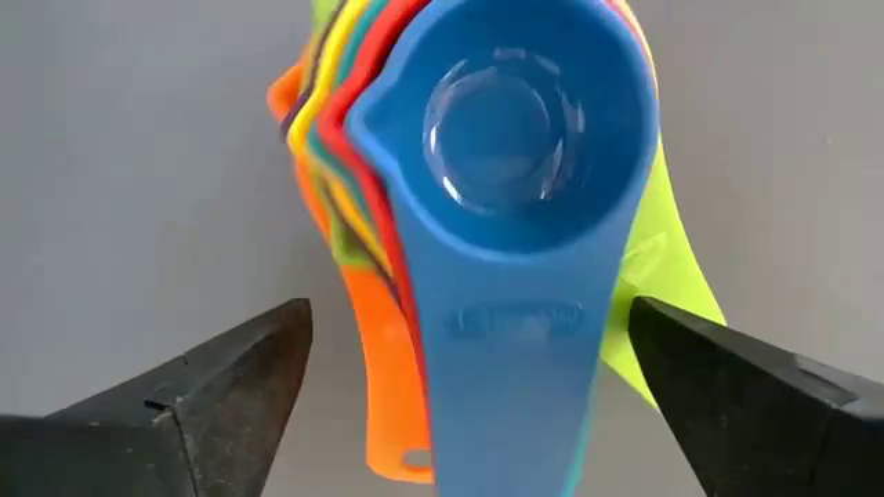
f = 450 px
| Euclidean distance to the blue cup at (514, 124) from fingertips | 2 in |
